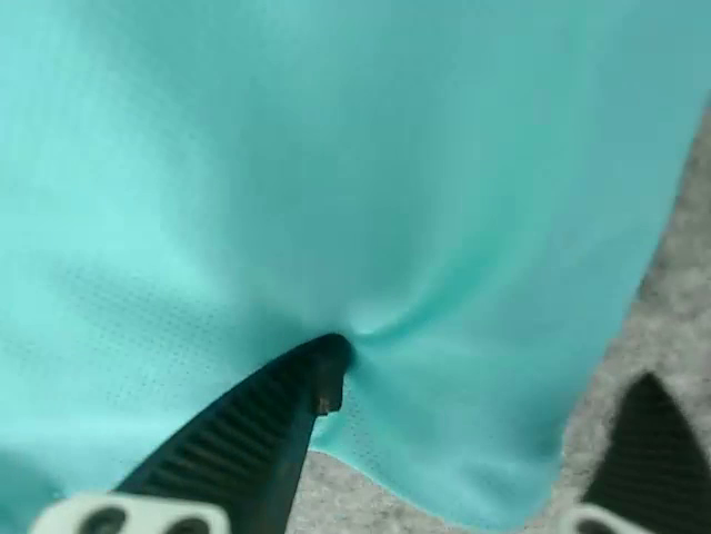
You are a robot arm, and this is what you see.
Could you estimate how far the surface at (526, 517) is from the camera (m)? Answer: around 0.154 m
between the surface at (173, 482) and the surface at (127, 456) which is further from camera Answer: the surface at (127, 456)
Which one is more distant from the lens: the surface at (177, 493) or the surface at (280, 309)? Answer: the surface at (280, 309)
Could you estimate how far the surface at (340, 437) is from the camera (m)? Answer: around 0.137 m
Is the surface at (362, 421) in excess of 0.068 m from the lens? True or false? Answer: true
